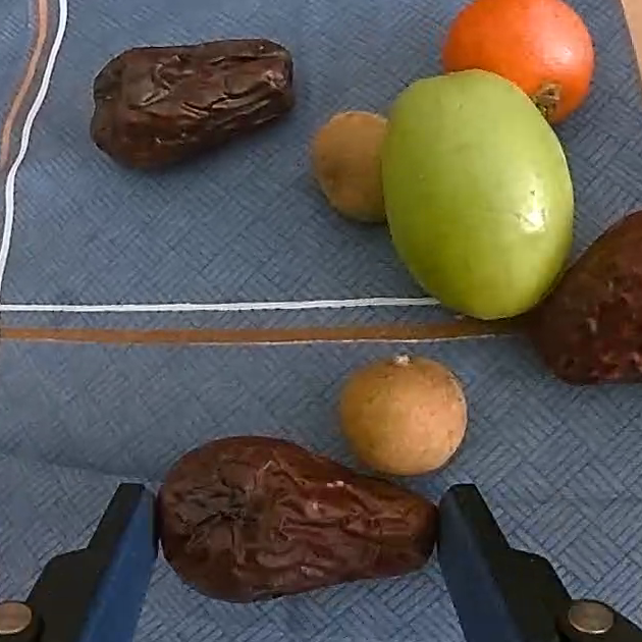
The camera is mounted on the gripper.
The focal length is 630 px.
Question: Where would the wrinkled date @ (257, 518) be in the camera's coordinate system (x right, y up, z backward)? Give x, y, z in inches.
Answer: (-0.2, -1.3, -4.3)

